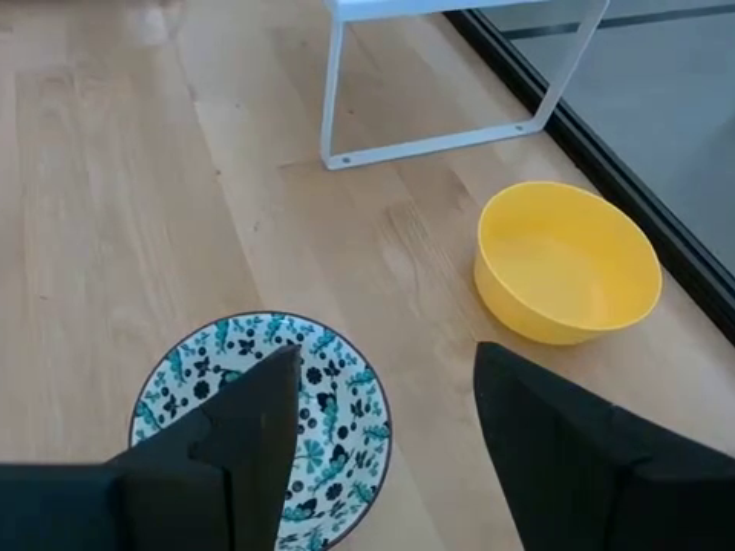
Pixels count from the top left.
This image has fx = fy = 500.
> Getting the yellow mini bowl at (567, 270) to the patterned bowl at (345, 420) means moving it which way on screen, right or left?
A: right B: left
B
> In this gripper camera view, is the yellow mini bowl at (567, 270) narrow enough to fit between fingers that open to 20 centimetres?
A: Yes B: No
A
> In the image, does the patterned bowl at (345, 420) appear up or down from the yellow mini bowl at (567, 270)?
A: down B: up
A
